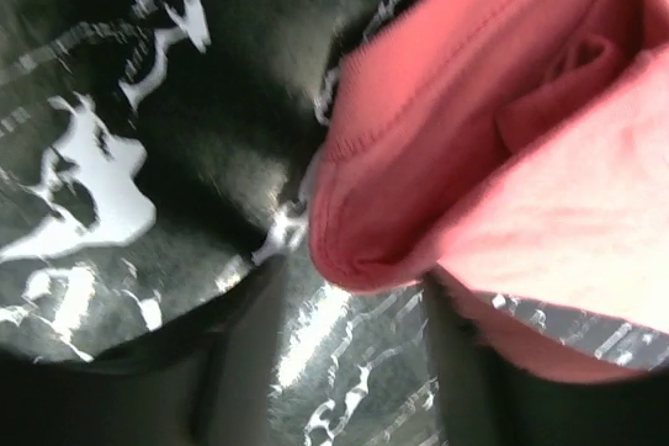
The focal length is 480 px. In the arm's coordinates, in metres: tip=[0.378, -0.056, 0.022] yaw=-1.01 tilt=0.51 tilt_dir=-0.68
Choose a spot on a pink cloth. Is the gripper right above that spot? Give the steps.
Pink cloth: at (541, 134)
Spot straight below the gripper: (351, 268)
Gap right in the picture ≈ 0.056 m
Gap up in the picture ≈ 0.038 m
Picture right, in the arm's axes = (cos(yaw), sin(yaw)) = (cos(-1.01), sin(-1.01)) = (0.532, -0.847)
Picture up, in the arm's axes = (-sin(yaw), cos(yaw)) = (0.847, 0.532)
Move = gap right * picture right + gap up * picture up = 0.056 * (0.532, -0.847) + 0.038 * (0.847, 0.532) = (0.062, -0.027) m
Target = tip + move = (0.378, -0.056) + (0.062, -0.027) = (0.440, -0.083) m
Distance to move = sqrt(0.062^2 + (-0.027)^2) = 0.068 m
Lined up (within 0.02 m)? 0.068 >= 0.02, so no
